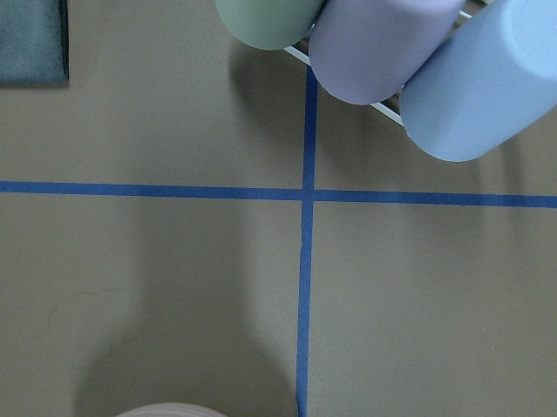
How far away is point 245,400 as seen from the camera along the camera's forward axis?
0.357m

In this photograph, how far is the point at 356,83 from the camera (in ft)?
0.871

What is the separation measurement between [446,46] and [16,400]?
1.476 feet

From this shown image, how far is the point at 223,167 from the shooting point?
35.6cm

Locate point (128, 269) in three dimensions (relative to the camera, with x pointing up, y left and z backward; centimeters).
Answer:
(-5.4, 13.4, -36.0)

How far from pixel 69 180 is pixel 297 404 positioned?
0.284 m

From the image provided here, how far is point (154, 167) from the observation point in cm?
35.8

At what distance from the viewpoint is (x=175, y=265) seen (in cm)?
35.8

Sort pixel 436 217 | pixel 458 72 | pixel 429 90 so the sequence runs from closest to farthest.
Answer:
pixel 458 72, pixel 429 90, pixel 436 217

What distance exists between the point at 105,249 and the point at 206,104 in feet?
0.517

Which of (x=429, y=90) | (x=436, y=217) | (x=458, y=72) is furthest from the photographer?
(x=436, y=217)

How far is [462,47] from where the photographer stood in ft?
0.710

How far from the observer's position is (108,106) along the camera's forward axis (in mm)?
359

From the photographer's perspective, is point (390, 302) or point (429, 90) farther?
point (390, 302)

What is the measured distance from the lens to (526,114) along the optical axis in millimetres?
212

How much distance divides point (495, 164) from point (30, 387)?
0.459m

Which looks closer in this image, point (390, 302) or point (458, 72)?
point (458, 72)

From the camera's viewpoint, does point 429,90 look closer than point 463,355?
Yes

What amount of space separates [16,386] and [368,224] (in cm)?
35.0

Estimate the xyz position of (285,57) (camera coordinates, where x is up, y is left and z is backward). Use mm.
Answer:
(133, -6, -352)

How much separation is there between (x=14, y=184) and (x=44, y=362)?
16.4cm

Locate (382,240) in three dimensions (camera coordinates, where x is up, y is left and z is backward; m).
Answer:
(-0.028, -0.090, -0.351)

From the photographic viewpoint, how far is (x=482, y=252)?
34.8 cm
